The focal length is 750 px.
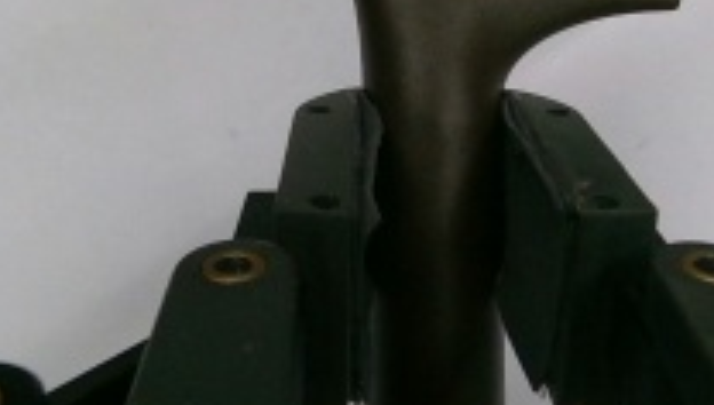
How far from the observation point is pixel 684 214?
191mm

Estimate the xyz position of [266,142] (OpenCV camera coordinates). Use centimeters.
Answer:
(-2.4, -1.6, 19.6)

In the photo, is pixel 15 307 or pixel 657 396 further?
pixel 15 307

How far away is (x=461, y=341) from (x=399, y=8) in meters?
0.04

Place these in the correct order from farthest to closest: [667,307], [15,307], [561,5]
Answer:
[15,307] → [561,5] → [667,307]

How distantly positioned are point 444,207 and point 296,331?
0.04 meters

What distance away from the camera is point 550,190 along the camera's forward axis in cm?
8.1

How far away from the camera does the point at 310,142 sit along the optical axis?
0.09 meters

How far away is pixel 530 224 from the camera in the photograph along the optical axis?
0.09 metres

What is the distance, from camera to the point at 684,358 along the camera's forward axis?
0.210ft

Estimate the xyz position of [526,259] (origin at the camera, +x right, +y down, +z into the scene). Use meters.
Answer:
(0.020, 0.007, 0.089)

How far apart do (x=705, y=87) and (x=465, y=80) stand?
5.66 inches

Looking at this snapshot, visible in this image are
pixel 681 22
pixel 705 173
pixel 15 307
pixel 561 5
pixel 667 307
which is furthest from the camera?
pixel 681 22

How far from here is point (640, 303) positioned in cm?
7.4

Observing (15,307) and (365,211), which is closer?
(365,211)

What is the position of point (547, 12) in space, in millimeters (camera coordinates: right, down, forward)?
(25, -25, 96)

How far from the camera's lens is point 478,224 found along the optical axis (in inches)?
3.88

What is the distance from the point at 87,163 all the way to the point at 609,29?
0.15 metres

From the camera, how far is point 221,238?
0.18 m

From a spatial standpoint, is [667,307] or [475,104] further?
[475,104]

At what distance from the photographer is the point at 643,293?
0.07 meters

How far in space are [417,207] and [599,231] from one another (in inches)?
1.11
